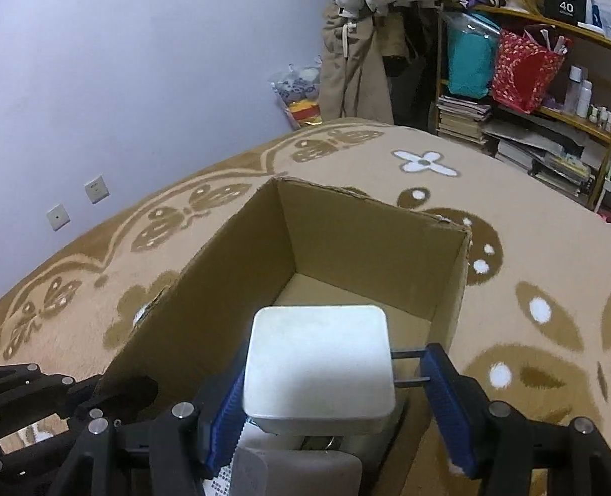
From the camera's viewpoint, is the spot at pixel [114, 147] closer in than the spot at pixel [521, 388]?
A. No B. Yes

A. No

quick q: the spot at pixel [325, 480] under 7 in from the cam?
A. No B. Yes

B. Yes

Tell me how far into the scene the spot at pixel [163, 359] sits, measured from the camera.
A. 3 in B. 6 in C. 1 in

B. 6 in

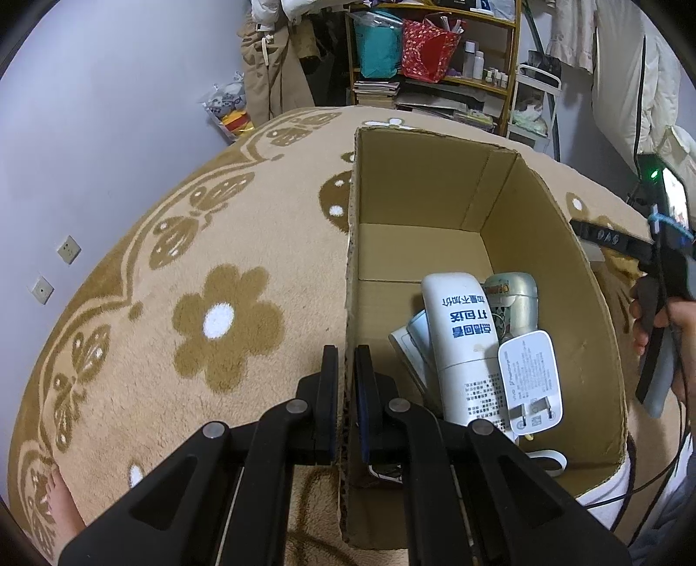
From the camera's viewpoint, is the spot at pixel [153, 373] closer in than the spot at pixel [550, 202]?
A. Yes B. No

B. No

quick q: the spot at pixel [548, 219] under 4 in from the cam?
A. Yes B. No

B. No

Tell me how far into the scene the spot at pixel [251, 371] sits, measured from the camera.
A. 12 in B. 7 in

B. 7 in

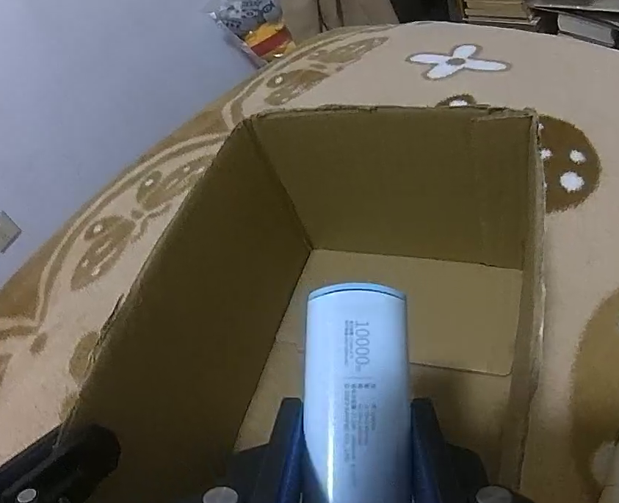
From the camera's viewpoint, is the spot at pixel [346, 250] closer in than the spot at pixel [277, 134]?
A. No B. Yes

A. No

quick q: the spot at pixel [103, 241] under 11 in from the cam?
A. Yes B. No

B. No

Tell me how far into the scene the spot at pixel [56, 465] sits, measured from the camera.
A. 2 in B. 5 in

B. 5 in

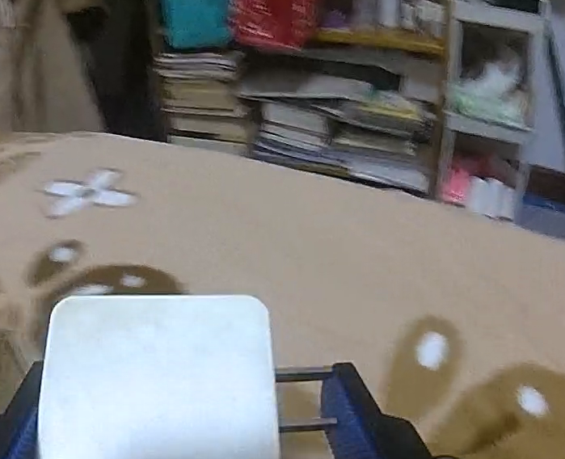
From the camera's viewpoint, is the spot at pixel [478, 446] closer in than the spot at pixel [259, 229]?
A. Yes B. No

A. Yes

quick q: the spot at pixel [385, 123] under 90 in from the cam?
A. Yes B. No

A. Yes

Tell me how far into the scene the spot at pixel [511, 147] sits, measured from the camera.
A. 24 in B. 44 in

B. 44 in

